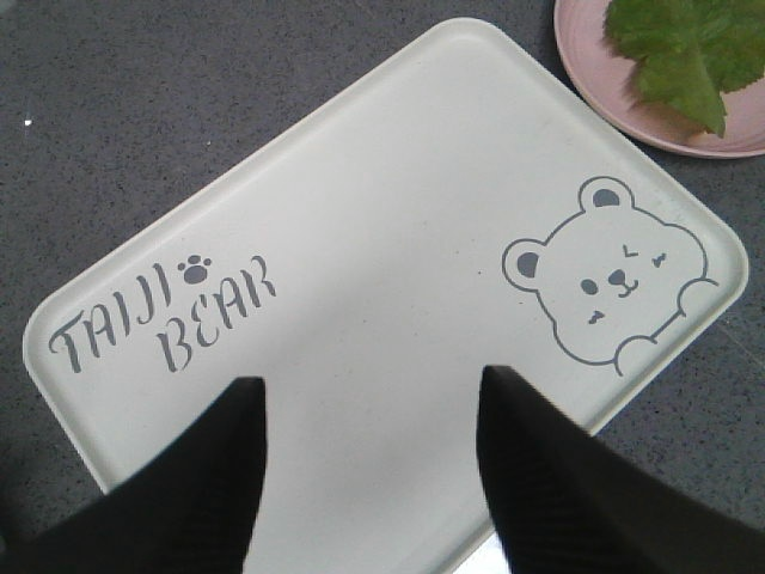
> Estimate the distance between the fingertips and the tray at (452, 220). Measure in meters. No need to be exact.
0.27 m
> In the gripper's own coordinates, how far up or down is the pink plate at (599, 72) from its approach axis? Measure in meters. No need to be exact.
Up by 0.04 m
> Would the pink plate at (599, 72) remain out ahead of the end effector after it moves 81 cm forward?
Nope
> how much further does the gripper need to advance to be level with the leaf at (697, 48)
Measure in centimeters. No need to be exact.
32 cm
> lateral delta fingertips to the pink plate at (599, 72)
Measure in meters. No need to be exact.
Right by 0.17 m
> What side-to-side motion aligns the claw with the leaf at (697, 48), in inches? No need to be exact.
Right by 9 in
